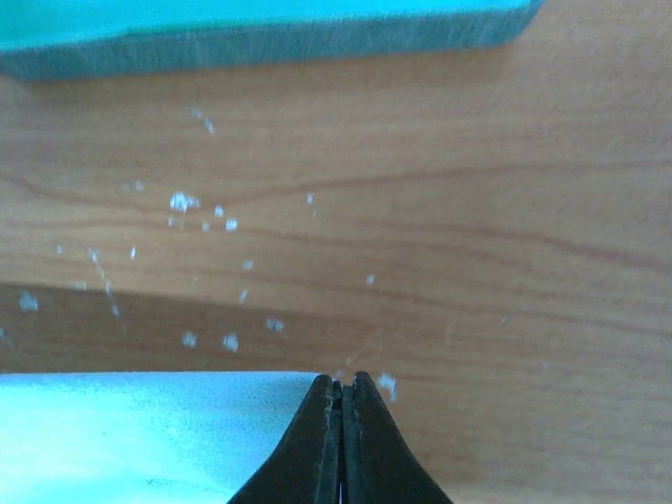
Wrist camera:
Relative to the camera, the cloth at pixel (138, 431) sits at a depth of 11.0 cm.
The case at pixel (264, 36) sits 11.0 cm from the camera.
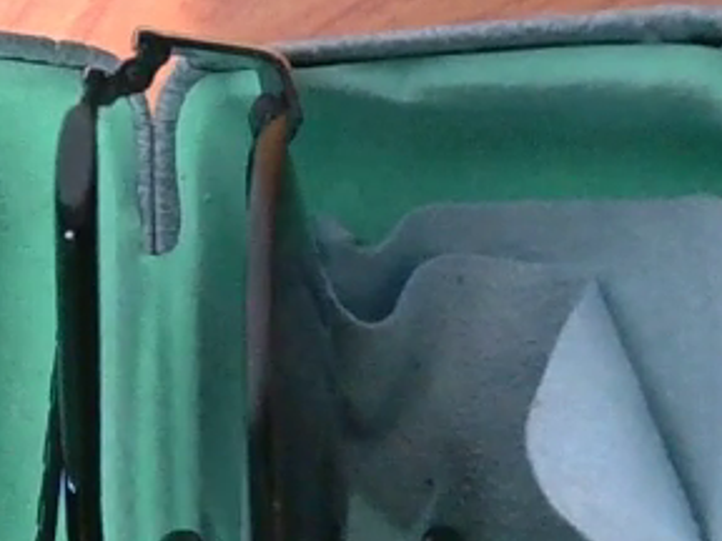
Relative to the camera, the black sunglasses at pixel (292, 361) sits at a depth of 8.4 cm.
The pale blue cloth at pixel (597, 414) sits 7.8 cm from the camera.
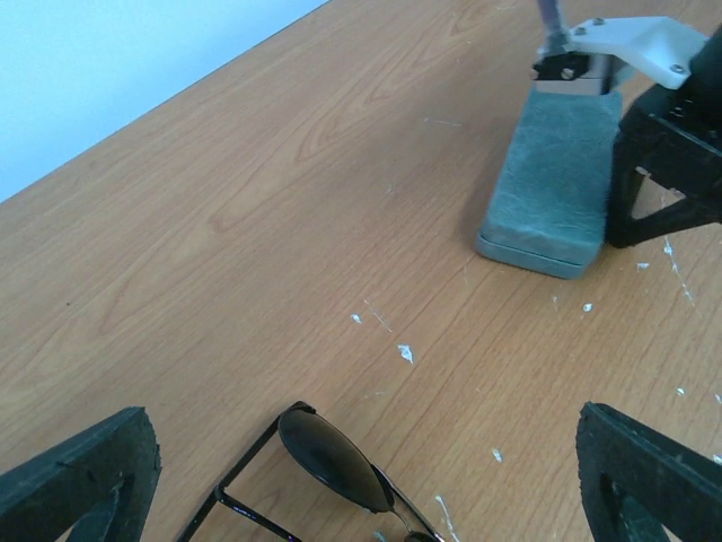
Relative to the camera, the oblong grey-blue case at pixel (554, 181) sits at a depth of 27.3 cm.
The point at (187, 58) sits 49.8 cm from the camera.
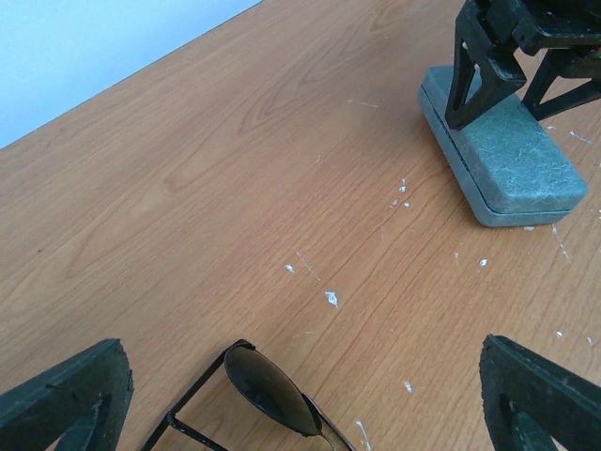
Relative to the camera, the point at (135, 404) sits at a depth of 21.9 cm.
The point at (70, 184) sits 34.3 cm from the camera.
